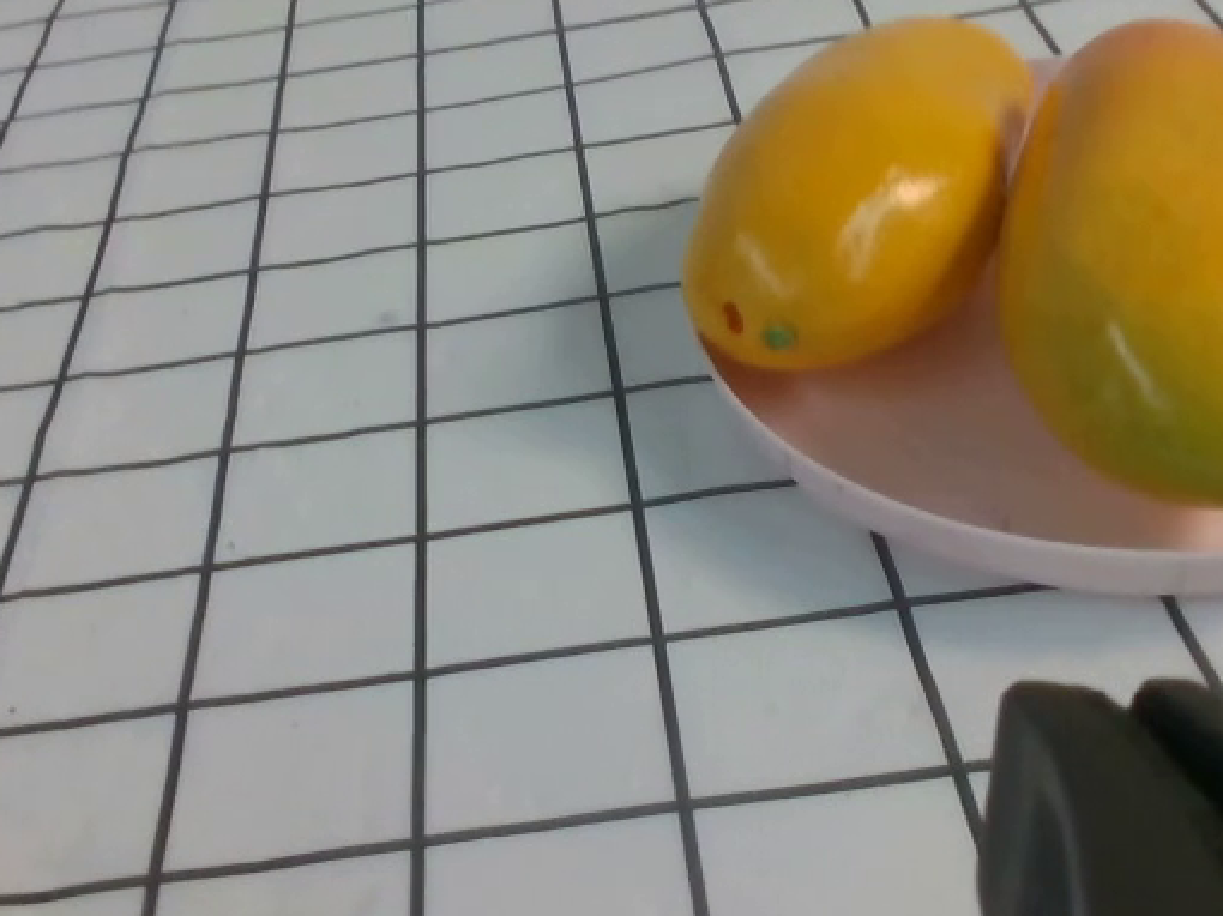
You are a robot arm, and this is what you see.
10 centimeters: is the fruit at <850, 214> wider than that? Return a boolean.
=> false
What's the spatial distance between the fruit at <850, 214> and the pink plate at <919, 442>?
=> 5.3 centimeters
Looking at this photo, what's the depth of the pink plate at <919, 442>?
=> 31.6 centimeters
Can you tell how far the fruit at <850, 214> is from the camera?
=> 29.7 centimeters
